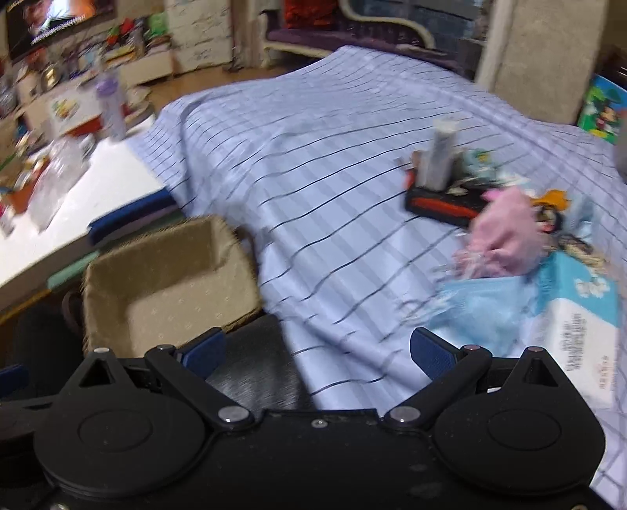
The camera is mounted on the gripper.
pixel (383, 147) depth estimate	41 centimetres
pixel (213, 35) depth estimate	201 centimetres
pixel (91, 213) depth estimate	44 centimetres
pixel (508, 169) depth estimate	40 centimetres
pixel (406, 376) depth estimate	19 centimetres
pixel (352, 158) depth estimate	39 centimetres
